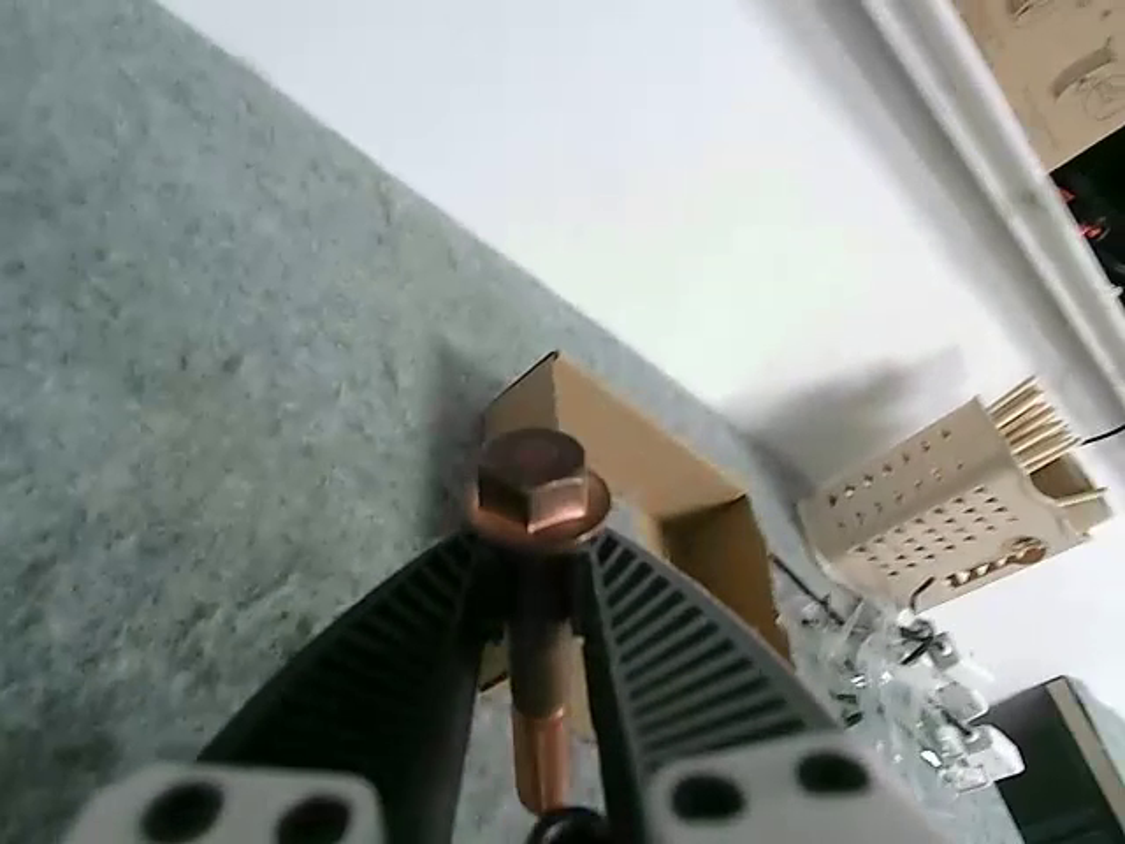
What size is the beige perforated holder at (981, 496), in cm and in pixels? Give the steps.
Real span ≈ 18.6 cm
Opposite edges: (828, 570), (1072, 448)
Span in the image = sqrt((1072 - 828)^2 + (570 - 448)^2) = 273 px
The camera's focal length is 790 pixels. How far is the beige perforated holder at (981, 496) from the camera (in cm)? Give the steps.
Depth = focal length * real span / span in the image = 790 * 18.6 / 273 = 53.8 cm
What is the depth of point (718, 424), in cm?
58.8
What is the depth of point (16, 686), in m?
0.168
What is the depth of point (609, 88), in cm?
40.9
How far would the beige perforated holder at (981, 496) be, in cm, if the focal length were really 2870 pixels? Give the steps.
Depth = focal length * real span / span in the image = 2870 * 18.6 / 273 = 195.5 cm
